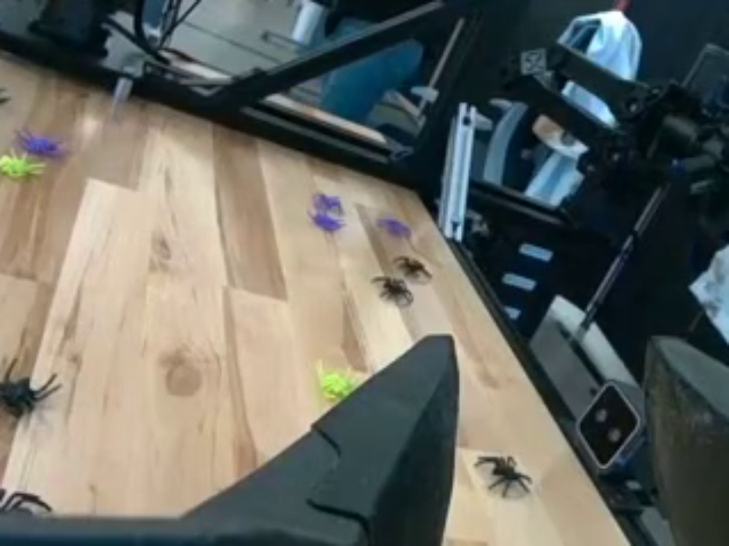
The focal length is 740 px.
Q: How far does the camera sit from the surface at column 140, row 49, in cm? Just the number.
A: 74.2
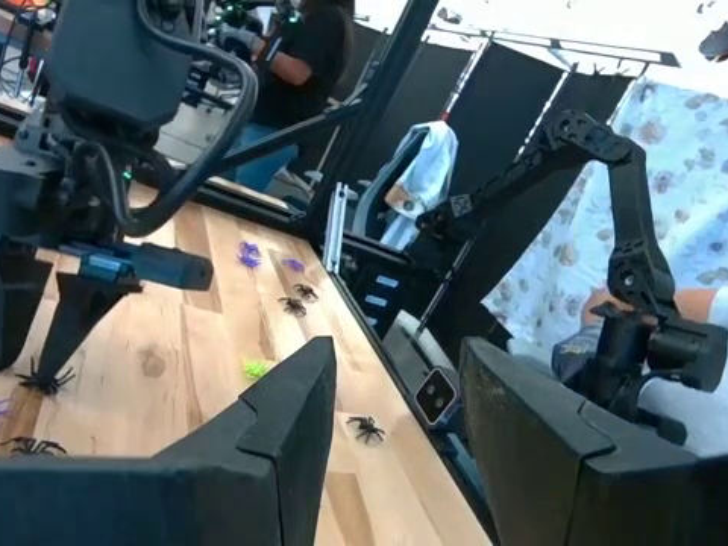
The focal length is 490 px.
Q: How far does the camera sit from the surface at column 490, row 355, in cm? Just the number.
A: 9.3
